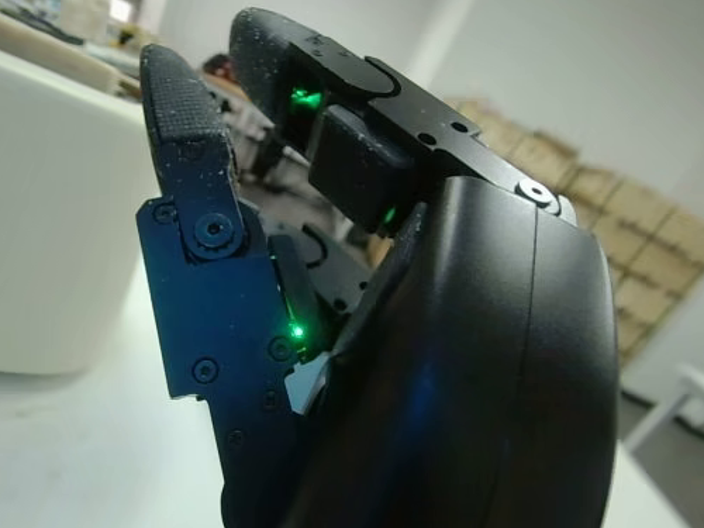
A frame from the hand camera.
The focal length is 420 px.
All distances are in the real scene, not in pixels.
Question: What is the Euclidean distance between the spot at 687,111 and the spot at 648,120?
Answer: Approx. 24.3 cm.

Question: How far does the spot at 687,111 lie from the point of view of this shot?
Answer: Approx. 302.3 cm.

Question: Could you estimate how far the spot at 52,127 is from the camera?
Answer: Approx. 17.2 cm.

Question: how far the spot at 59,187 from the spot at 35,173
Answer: Approx. 1.1 cm.

